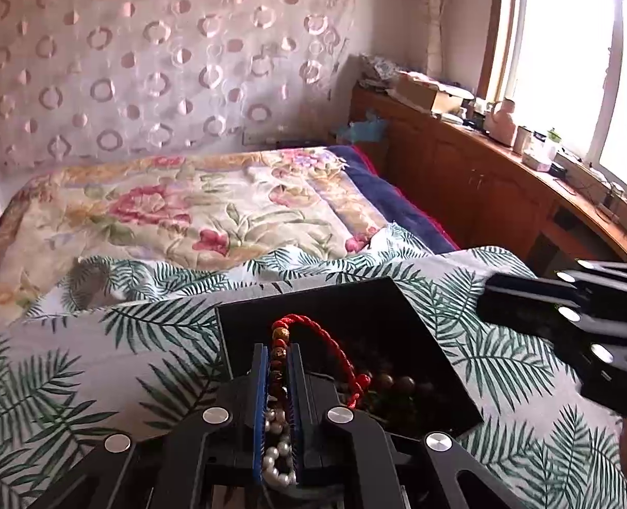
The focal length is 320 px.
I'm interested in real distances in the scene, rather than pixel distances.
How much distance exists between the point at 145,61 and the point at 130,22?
266mm

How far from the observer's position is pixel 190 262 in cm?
70.2

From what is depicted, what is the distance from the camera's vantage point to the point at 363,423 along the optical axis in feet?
0.249

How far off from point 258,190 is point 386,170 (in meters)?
1.081

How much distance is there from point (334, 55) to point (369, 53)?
0.282 meters

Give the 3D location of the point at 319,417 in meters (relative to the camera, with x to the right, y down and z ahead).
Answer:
(0.003, 0.046, 0.082)

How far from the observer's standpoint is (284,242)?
31.97 inches

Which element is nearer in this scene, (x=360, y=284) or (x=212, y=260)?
(x=360, y=284)

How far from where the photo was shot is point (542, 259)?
1.166 metres

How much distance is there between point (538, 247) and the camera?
1104mm

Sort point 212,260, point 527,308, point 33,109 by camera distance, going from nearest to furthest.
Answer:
1. point 527,308
2. point 212,260
3. point 33,109

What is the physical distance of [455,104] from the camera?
1506 millimetres

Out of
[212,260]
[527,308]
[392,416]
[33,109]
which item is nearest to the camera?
[527,308]

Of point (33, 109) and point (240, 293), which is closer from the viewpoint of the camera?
point (240, 293)

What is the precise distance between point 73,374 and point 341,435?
0.220 meters

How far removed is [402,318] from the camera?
0.707 feet

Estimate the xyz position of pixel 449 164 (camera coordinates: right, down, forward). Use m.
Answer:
(0.694, -0.456, 1.454)

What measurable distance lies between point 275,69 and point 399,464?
6.712 feet

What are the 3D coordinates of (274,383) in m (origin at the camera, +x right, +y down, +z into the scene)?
(-0.015, 0.051, 0.118)

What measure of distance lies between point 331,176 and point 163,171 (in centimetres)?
64.7

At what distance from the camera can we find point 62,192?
0.841m

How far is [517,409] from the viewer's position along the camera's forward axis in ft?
0.698
